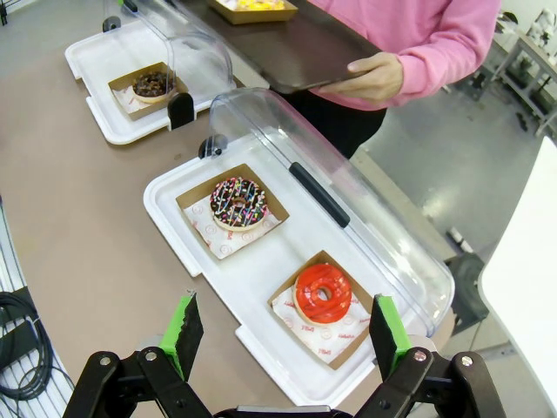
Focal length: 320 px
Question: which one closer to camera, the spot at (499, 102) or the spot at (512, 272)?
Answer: The spot at (512, 272)

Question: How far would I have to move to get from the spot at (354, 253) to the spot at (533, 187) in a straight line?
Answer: 32.9 in

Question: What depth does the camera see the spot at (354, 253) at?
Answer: 21.3 in

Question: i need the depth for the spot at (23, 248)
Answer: 16.3 in

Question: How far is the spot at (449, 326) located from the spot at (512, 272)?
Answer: 11.8 in

